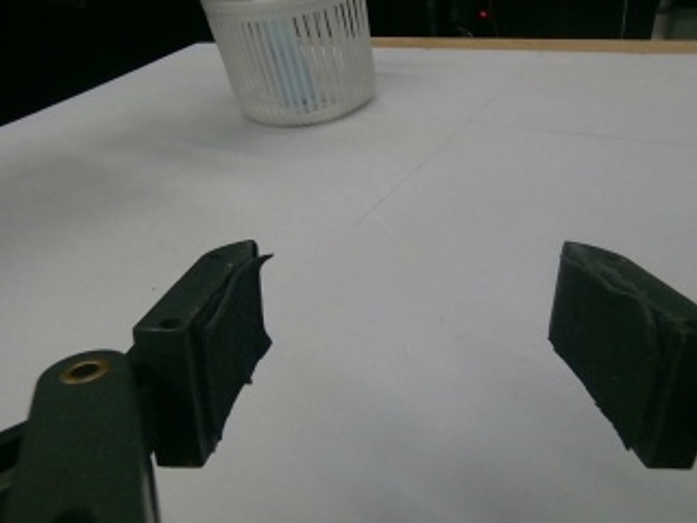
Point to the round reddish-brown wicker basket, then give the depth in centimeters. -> I don't see the round reddish-brown wicker basket anywhere in the frame.
